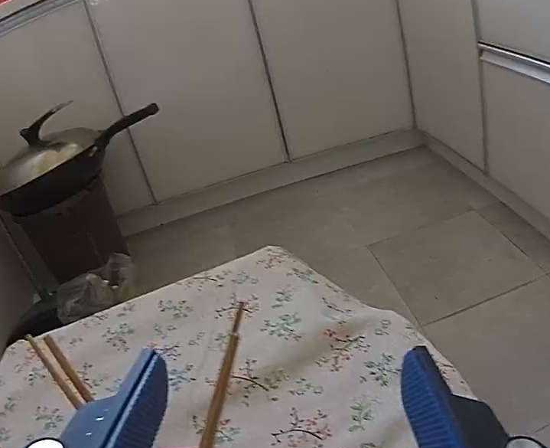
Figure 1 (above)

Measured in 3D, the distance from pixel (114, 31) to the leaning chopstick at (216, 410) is 1076 mm.
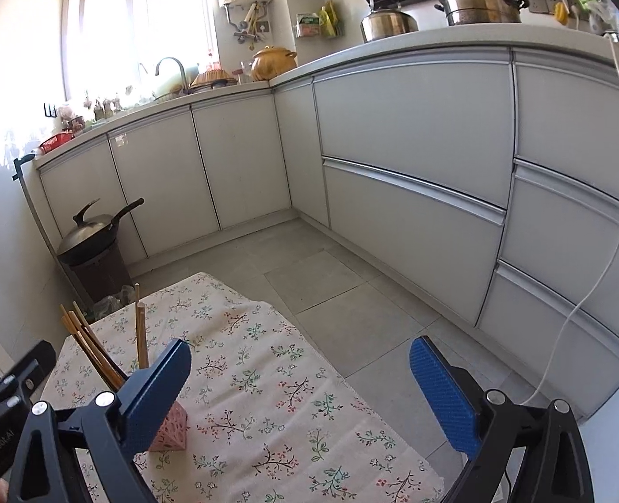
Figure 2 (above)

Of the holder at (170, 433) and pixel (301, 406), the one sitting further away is pixel (301, 406).
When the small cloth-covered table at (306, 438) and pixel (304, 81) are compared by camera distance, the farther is pixel (304, 81).
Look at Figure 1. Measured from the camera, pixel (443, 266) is 961 mm away.
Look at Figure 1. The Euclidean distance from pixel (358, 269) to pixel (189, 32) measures 727 mm.
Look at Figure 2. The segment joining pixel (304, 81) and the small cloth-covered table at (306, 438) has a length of 1091 mm.
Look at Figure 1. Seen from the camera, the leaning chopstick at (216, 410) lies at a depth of 290 mm.
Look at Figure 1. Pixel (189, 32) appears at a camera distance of 1133 mm.
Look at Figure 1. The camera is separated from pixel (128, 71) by 1146 mm.
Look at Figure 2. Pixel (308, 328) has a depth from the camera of 821 mm.
